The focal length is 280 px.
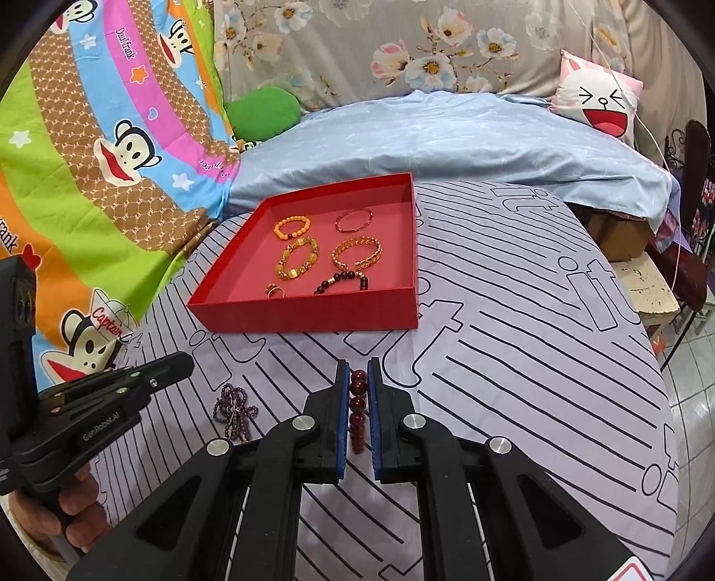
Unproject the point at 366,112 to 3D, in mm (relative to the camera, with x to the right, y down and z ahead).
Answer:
(30, -735, 898)

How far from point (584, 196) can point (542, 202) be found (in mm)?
196

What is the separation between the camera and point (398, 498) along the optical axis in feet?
0.48

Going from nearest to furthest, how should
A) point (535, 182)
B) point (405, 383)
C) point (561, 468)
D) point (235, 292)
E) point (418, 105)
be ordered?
1. point (561, 468)
2. point (405, 383)
3. point (235, 292)
4. point (535, 182)
5. point (418, 105)

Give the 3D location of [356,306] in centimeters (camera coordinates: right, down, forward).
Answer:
(-0.2, 0.4, 22.0)

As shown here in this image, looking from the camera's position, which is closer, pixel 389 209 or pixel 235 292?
pixel 235 292

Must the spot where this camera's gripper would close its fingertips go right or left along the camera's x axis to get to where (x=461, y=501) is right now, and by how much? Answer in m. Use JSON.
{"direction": "right", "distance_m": 0.020}

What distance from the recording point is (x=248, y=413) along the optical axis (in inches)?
8.47

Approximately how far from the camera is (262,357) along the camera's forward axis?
254 mm

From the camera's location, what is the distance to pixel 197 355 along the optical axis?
27.6 centimetres

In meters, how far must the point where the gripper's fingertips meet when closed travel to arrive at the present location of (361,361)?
0.10

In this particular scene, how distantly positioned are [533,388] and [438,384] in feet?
0.25

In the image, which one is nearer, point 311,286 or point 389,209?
point 311,286

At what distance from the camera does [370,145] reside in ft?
1.81

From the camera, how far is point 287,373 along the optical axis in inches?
9.29

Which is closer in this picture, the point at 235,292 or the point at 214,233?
the point at 235,292

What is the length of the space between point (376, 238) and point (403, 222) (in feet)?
0.15

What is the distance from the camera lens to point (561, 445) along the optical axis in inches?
5.26

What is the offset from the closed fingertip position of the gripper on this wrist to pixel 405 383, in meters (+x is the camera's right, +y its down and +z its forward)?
(0.035, 0.027, 0.075)

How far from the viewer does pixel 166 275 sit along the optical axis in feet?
1.46

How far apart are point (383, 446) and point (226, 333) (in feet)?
0.90

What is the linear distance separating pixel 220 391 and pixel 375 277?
198 mm

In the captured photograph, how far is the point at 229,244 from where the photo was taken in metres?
0.34

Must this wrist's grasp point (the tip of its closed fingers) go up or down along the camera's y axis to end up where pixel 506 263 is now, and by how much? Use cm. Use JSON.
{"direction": "up", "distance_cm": 7.6}

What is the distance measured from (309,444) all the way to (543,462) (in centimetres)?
16.7

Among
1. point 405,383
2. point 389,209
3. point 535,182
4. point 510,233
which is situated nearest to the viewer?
point 405,383

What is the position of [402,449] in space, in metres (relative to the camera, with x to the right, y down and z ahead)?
(0.012, 0.040, 0.066)
